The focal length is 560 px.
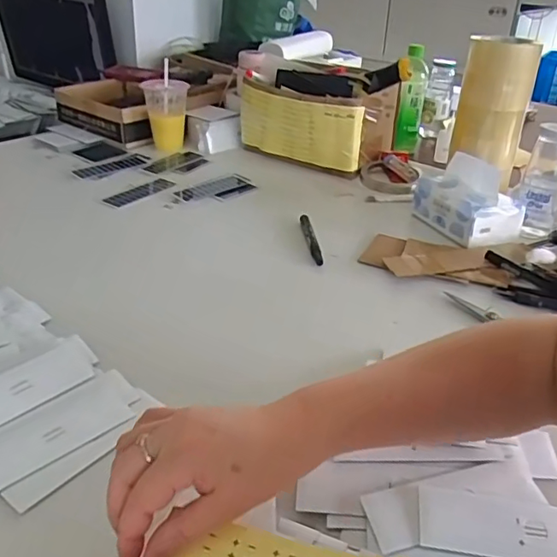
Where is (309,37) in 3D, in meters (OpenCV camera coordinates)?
(0.074, -0.574, 1.300)

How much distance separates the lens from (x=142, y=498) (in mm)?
320

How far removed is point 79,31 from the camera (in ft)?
4.523

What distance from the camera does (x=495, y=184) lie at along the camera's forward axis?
2.524 ft

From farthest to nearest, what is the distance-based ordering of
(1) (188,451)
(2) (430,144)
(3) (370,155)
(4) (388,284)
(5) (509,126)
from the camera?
1. (2) (430,144)
2. (3) (370,155)
3. (5) (509,126)
4. (4) (388,284)
5. (1) (188,451)

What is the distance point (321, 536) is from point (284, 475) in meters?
0.075

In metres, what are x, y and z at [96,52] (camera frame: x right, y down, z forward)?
(-0.455, -0.568, 1.399)

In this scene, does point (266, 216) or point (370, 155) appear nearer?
point (266, 216)

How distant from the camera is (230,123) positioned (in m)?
1.088

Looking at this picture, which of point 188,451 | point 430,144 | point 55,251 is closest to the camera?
point 188,451

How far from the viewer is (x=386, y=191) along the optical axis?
3.067 feet

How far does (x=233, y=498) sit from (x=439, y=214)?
58.8cm

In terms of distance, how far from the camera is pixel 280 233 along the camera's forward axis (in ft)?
2.624

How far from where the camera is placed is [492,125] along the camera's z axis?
0.907m

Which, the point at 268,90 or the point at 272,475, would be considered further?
the point at 268,90

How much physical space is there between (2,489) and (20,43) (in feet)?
4.887

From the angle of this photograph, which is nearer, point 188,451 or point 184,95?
point 188,451

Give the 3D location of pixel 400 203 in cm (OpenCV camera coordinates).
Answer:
(19.9, -12.2, 89.6)

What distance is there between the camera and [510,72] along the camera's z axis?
2.926 ft

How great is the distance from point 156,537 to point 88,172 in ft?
2.440

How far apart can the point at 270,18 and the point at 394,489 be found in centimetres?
138.2

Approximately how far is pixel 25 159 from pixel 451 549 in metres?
0.914

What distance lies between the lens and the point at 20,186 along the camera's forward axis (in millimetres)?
878
